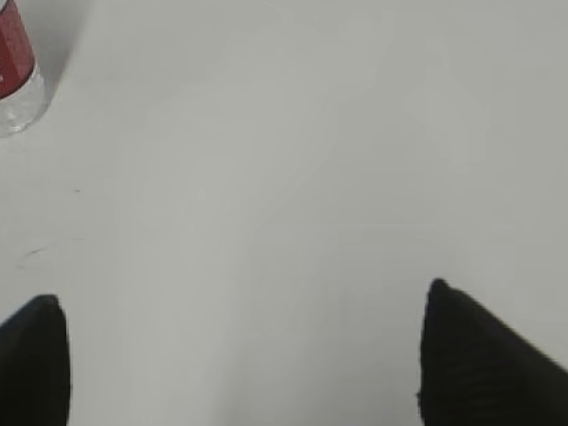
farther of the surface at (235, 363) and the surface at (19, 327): the surface at (235, 363)
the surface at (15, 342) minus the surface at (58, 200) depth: -30.0 cm
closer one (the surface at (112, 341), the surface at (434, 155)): the surface at (112, 341)
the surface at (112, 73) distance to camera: 45.6 cm
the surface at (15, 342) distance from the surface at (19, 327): 0.5 cm
